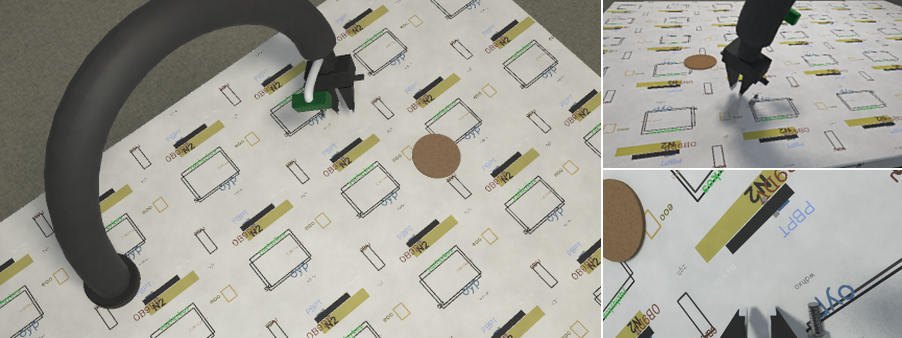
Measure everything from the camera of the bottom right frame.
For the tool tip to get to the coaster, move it 0.137 meters left, 0.057 meters up and 0.072 meters forward.
